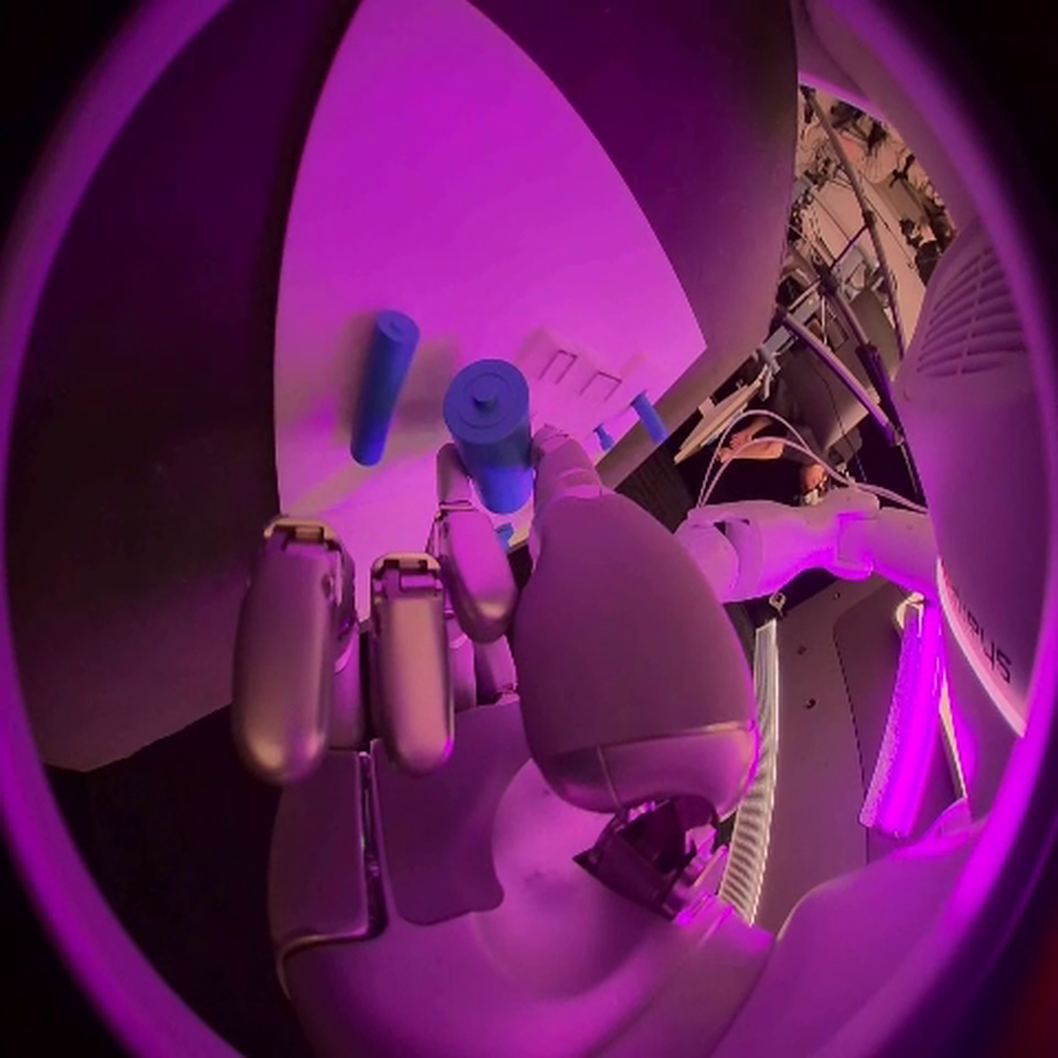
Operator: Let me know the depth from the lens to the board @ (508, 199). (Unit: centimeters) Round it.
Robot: About 7 cm.
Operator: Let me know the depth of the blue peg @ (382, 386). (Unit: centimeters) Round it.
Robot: About 8 cm.
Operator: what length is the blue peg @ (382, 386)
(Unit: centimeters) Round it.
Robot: About 5 cm.
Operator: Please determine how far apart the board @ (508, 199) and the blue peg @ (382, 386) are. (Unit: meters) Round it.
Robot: About 0.06 m.
